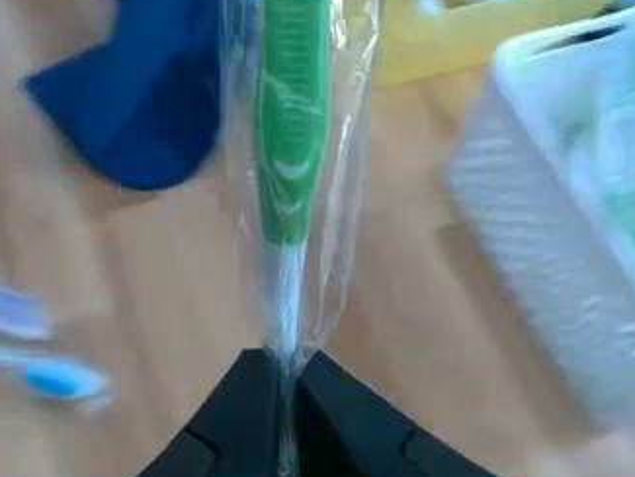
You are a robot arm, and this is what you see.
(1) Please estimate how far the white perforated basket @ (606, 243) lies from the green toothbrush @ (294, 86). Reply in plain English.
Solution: distance from the white perforated basket @ (606, 243) to the green toothbrush @ (294, 86) is roughly 221 mm
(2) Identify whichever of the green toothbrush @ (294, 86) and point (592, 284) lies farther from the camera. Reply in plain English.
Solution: Seen from the camera, of the green toothbrush @ (294, 86) and point (592, 284) the further one is point (592, 284).
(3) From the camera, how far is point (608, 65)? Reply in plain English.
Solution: Relative to the camera, point (608, 65) sits at a depth of 365 mm.
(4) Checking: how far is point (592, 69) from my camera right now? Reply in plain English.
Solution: The distance between the camera and point (592, 69) comes out to 370 mm.
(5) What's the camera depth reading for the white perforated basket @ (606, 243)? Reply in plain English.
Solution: In camera coordinates, the white perforated basket @ (606, 243) has a depth of 283 mm.
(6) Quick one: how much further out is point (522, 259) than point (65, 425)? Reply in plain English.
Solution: The camera's distance to point (522, 259) is greater than its distance to point (65, 425) by 77 mm.
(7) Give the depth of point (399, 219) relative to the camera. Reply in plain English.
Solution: From the look of it, point (399, 219) is 361 mm from the camera.
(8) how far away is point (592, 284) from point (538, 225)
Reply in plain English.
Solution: Point (592, 284) lies at a distance from point (538, 225) of about 37 mm.
